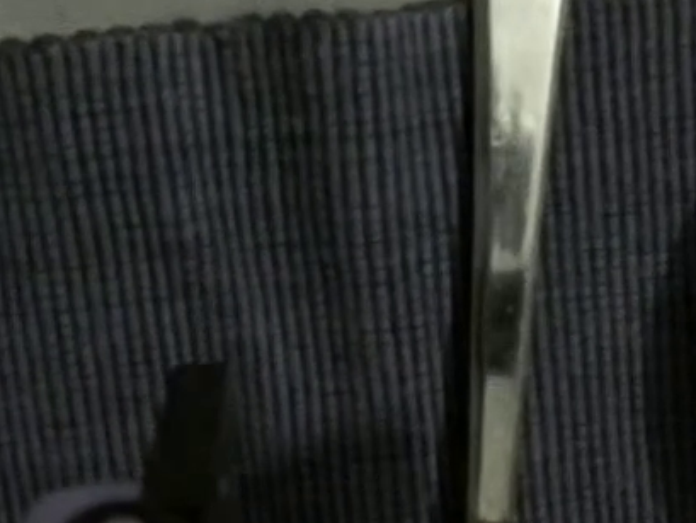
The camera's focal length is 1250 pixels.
Prompt: Give the depth of the spot at pixel <419, 55> relative to the camera.
A) 20.7 cm
B) 33.6 cm
C) 12.8 cm
D) 54.4 cm
Response: A

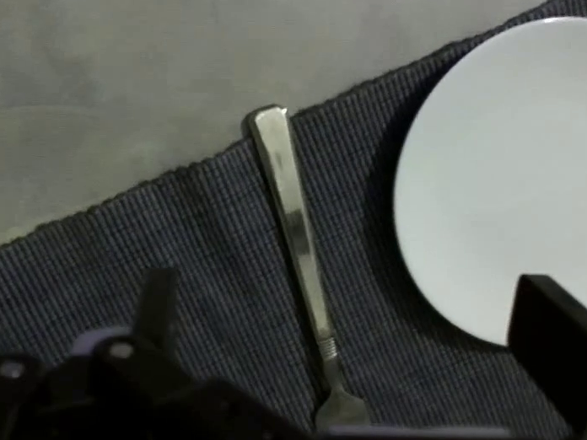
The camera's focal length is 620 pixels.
Prompt: Give the depth of the fork @ <307, 263> relative to the camera.
A) 83.4 cm
B) 26.0 cm
C) 46.6 cm
D) 149.3 cm
Response: B

